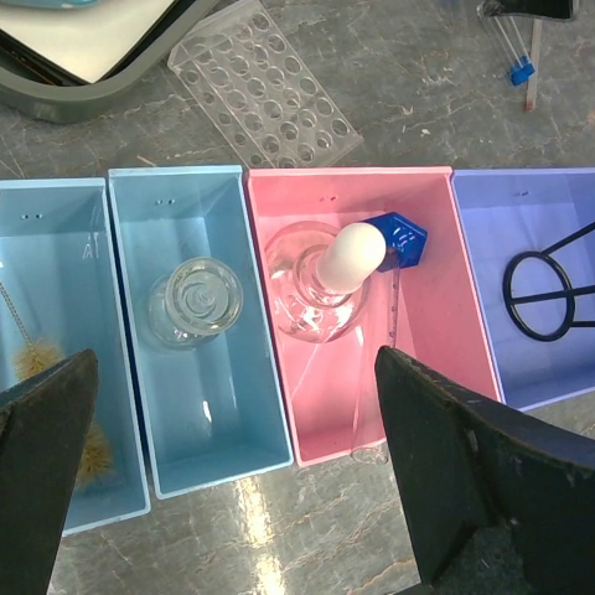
Which is closer to the manipulator's fingertips, the brush located at <40, 353> or the pink bin located at <329, 387>?
brush
